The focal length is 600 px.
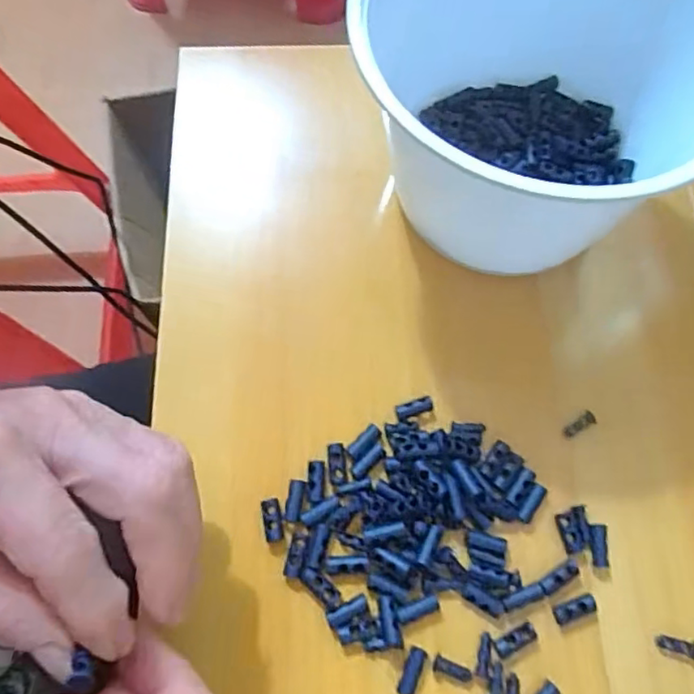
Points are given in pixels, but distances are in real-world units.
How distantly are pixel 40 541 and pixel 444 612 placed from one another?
16.4cm

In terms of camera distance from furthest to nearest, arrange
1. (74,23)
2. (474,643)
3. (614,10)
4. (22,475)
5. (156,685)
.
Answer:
(74,23)
(614,10)
(474,643)
(156,685)
(22,475)

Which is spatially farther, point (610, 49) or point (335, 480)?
point (610, 49)

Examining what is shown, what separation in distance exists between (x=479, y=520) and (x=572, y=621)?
57mm

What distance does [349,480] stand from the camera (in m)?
0.283

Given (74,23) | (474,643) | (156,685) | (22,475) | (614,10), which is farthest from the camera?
(74,23)

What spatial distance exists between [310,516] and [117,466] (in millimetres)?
100

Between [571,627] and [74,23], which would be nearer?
[571,627]

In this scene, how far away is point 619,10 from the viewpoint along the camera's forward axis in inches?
11.54

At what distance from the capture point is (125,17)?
1.097 m

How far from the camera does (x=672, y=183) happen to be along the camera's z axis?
202mm

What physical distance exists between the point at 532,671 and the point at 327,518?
0.108m

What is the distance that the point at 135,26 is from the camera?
1.089 m

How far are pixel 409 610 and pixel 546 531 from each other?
0.071 m

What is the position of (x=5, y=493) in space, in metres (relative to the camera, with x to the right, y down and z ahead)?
(-0.096, 0.041, 0.184)

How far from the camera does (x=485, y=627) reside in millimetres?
262

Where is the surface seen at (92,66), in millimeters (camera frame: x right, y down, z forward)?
(-495, -554, 1202)

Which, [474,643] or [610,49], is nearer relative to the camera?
[474,643]

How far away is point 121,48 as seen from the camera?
112.5 cm

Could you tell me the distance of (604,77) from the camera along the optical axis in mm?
331

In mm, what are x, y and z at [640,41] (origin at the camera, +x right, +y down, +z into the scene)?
(158, -164, 303)

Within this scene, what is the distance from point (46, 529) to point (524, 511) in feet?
0.620

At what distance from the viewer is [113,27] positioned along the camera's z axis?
3.682ft
